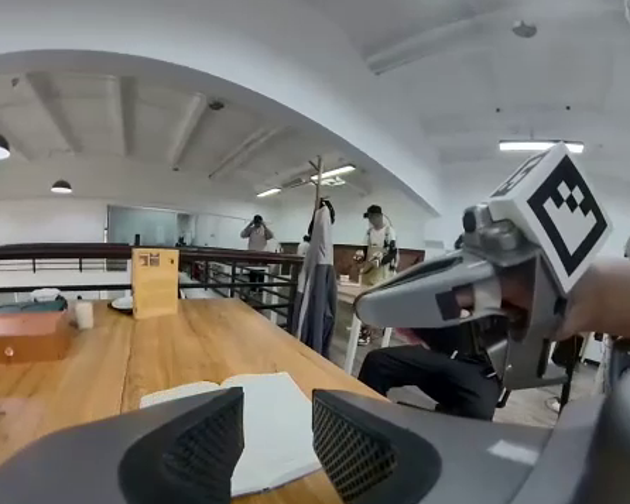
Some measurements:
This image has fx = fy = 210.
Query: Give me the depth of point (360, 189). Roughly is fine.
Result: 5.3 meters
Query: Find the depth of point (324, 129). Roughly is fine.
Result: 1.9 meters
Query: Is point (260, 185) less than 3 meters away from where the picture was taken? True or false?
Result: false
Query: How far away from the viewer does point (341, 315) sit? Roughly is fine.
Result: 3.6 meters
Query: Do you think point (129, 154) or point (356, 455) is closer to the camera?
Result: point (356, 455)
